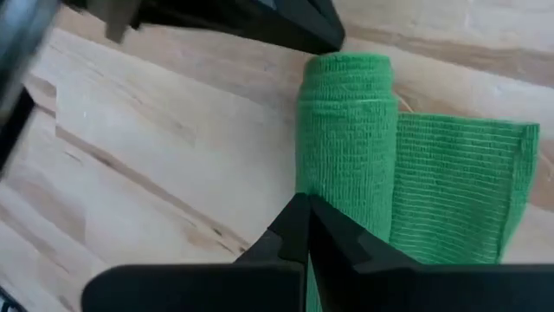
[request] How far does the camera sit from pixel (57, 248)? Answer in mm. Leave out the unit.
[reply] 267
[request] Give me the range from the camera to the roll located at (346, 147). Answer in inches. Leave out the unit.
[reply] 4.0
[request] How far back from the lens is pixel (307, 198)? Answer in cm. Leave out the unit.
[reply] 10.1
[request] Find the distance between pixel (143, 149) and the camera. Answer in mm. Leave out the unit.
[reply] 196
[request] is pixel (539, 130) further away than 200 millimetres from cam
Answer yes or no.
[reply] no
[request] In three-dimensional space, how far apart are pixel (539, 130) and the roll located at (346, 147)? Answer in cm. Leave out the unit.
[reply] 7.7
